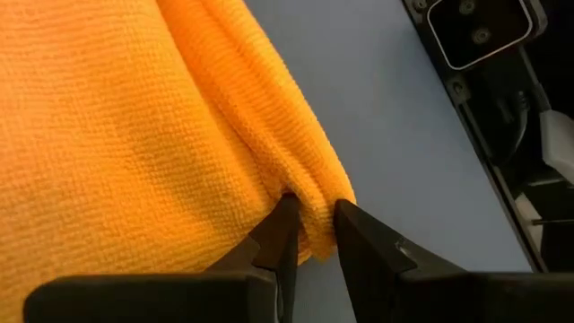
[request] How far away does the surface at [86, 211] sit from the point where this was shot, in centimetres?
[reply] Somewhere near 9.1cm.
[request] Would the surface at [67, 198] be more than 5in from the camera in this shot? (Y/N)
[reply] N
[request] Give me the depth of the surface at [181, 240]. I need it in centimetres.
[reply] The surface at [181, 240] sits about 10.0cm away.
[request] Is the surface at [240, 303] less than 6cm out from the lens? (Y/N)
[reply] Y
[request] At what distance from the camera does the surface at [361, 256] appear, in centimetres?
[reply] Close to 7.6cm.
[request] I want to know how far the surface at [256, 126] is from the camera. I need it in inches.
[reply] 4.5in from the camera.
